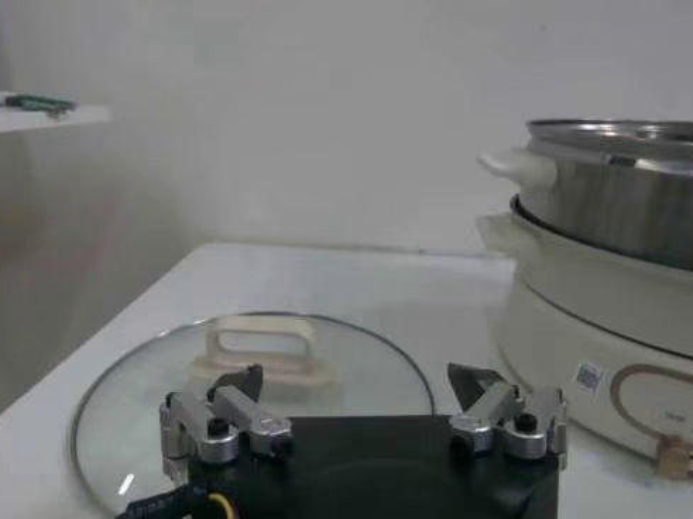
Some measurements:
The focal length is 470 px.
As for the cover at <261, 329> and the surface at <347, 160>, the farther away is the surface at <347, 160>.
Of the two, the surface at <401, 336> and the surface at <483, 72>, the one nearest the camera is the surface at <401, 336>.
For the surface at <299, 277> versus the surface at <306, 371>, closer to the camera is the surface at <306, 371>.
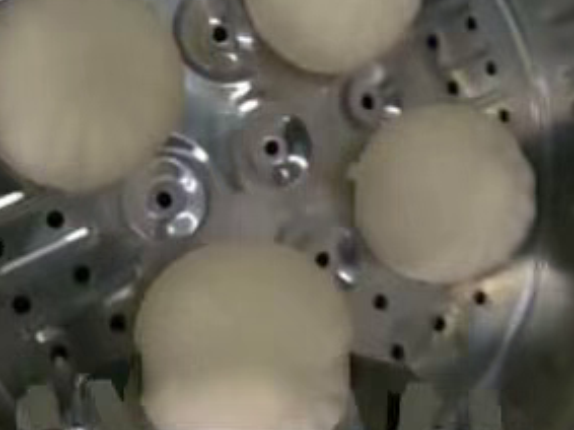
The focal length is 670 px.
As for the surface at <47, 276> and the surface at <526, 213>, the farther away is the surface at <526, 213>.
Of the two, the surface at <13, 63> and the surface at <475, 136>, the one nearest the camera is the surface at <13, 63>.
